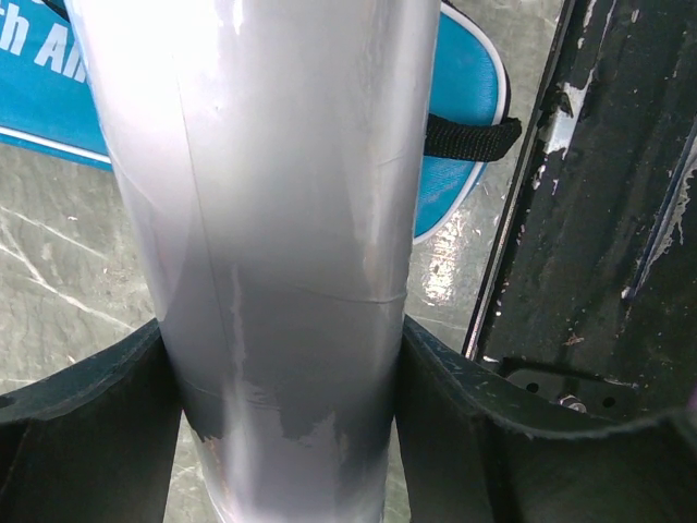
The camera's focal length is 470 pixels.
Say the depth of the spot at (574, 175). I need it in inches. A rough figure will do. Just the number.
9
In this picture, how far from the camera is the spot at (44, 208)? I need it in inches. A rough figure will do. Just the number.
9
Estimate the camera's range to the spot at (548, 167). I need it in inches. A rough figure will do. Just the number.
9
